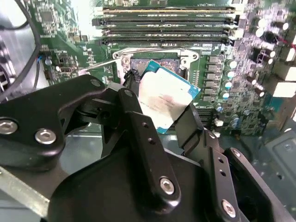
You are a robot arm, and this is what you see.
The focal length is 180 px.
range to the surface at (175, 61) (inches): 8.7
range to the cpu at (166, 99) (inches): 5.9
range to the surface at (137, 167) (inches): 2.9
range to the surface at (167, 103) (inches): 6.0
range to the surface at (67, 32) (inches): 8.3
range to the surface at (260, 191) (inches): 3.6
